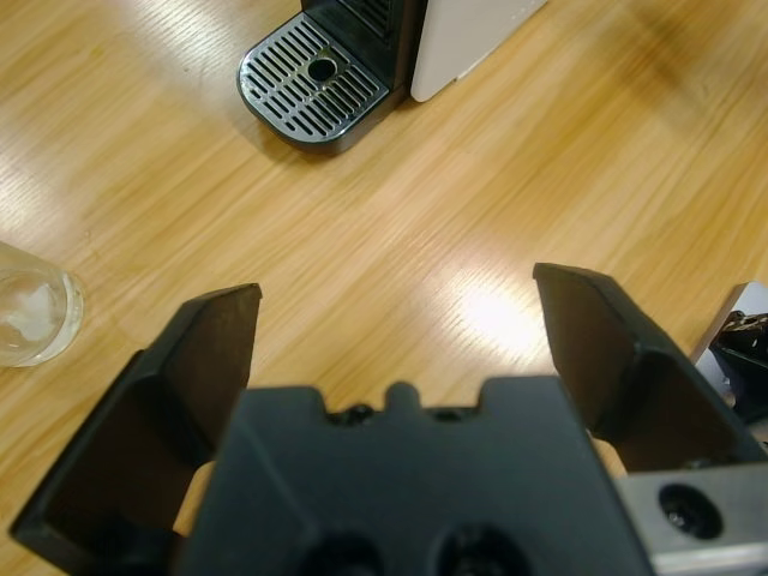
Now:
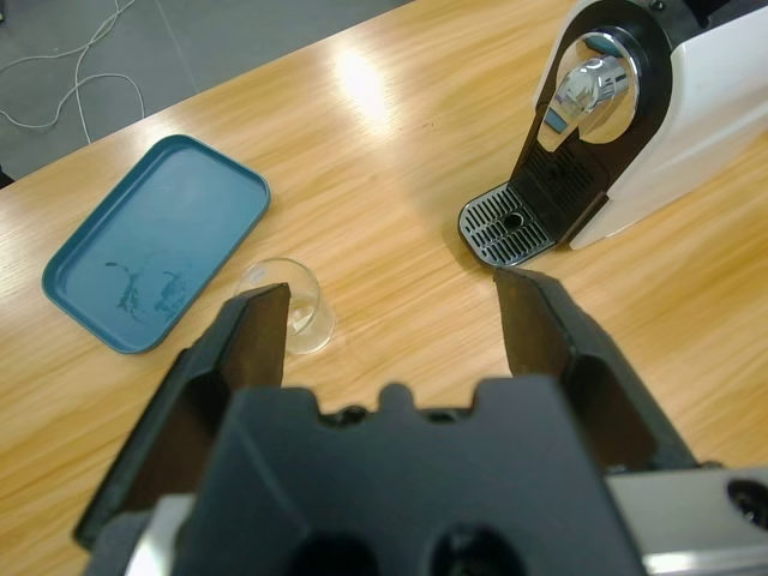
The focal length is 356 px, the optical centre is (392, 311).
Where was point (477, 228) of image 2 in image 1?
[269, 90]
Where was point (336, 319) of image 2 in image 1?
[84, 292]
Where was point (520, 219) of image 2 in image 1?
[331, 64]
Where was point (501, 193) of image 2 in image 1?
[294, 31]
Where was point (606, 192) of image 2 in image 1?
out of view
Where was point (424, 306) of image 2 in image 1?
[227, 233]
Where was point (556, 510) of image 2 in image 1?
on the gripper
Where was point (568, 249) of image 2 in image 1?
[412, 102]
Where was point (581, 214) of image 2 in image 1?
[405, 16]
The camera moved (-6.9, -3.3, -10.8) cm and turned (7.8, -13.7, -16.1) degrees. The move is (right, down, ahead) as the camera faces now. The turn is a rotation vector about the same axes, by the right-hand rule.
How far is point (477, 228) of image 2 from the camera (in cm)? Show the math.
Same point in image 1: (269, 90)
Lens distortion: small
Without the rotation = (269, 90) rotated by (-7.8, 13.7, 16.1) degrees = (415, 146)
Parallax in y = 146 - 228 = -82 px
Pixels from centre = 146 - 311 = -165 px
Depth = (focal length * move down - pixels from centre * move ahead) / parallax = (356 * (-3.3) - (-165) * (-10.8)) / (-82) = (-1174.8 - 1782) / (-82) = -2956.8 / (-82) = 36.1 cm
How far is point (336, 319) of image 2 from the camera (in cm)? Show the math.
Same point in image 1: (84, 292)
Lens distortion: small
Without the rotation = (84, 292) rotated by (-7.8, 13.7, 16.1) degrees = (219, 279)
Parallax in x = 219 - 336 = -117 px
Pixels from centre = 219 - 392 = -173 px
Depth = (focal length * move right - pixels from centre * move ahead) / parallax = (356 * (-6.9) - (-173) * (-10.8)) / (-117) = (-2456.4 - 1868.4) / (-117) = -4324.8 / (-117) = 37.0 cm
